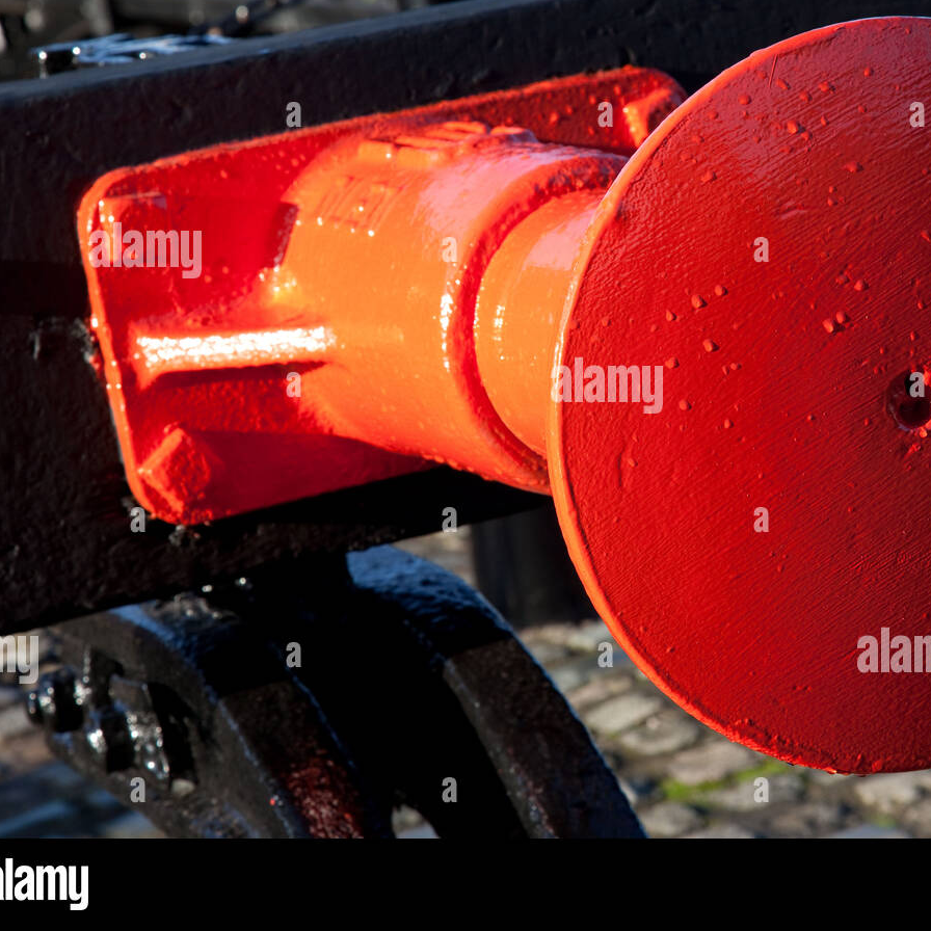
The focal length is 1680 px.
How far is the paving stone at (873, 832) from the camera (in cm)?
457.4
